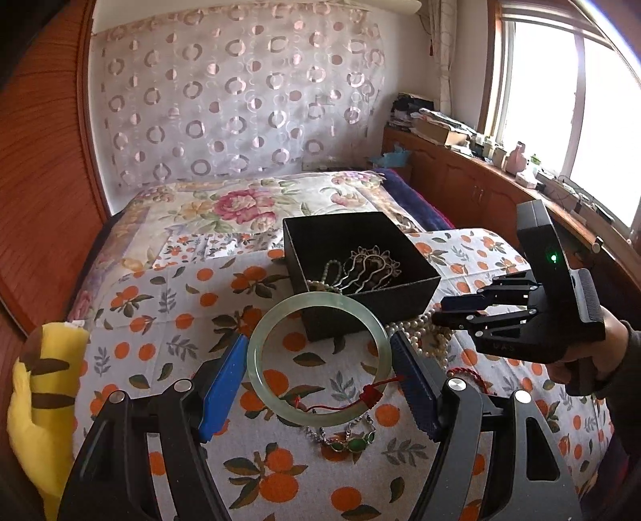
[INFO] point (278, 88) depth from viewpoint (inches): 57.4
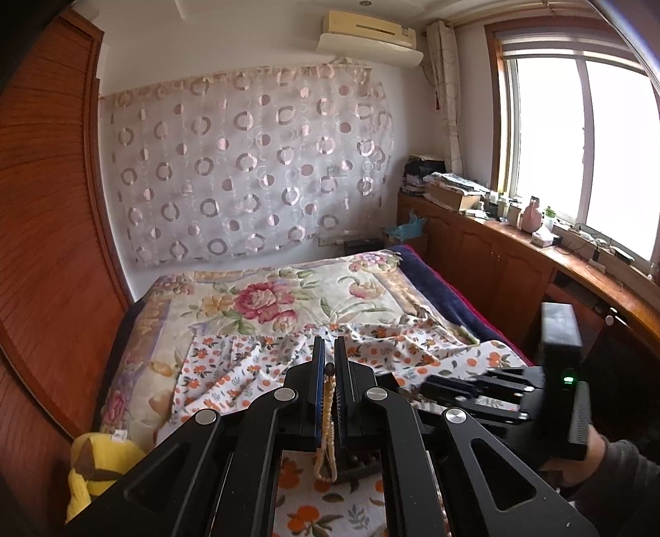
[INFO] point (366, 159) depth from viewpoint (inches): 74.7
